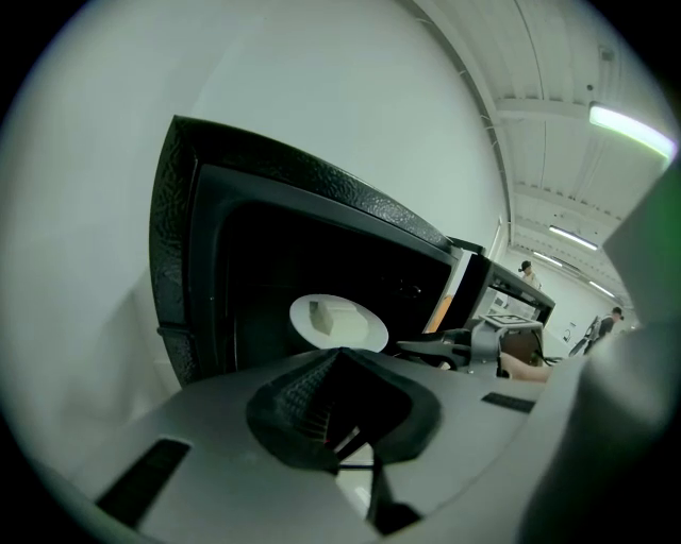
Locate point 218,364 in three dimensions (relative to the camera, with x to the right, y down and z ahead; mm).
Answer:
(-98, 76, 101)

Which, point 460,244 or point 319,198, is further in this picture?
point 460,244

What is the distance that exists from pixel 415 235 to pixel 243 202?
5.64 inches

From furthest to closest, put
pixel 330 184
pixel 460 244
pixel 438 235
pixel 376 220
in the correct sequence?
pixel 460 244 > pixel 438 235 > pixel 376 220 > pixel 330 184

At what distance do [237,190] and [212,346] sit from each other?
0.091 metres

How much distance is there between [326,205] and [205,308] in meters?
0.087

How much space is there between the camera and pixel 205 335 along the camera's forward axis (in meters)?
0.073

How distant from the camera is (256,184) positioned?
0.064 m

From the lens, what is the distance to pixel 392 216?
118 mm

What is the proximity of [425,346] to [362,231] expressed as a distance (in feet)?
0.574

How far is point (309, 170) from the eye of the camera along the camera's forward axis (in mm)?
74

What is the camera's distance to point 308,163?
0.072 m

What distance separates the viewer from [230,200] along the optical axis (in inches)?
2.38

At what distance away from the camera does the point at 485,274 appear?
0.657 feet

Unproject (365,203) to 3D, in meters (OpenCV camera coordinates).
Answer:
(0.017, -0.045, 0.101)

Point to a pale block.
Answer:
[316,315]

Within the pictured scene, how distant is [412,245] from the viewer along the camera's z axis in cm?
14.8
